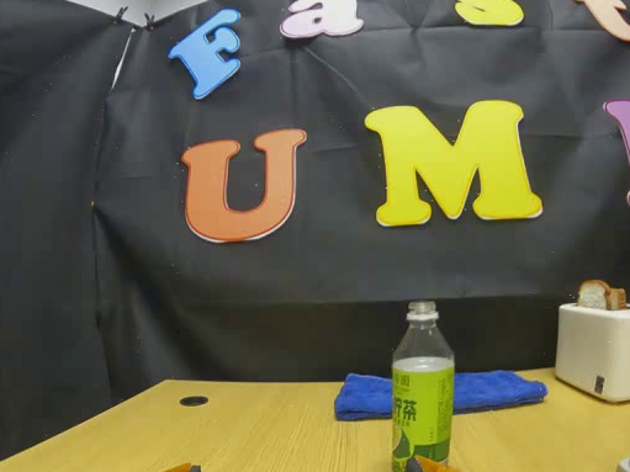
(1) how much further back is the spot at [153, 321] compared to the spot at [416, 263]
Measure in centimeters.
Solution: 11.2
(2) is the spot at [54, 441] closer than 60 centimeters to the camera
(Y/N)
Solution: Y
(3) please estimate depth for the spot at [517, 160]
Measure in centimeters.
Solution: 67.7
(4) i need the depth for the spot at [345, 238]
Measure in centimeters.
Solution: 71.9
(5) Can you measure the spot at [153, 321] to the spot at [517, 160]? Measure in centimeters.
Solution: 84.9
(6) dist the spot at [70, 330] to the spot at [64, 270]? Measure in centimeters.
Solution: 15.5
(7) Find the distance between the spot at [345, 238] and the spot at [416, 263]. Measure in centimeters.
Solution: 13.8
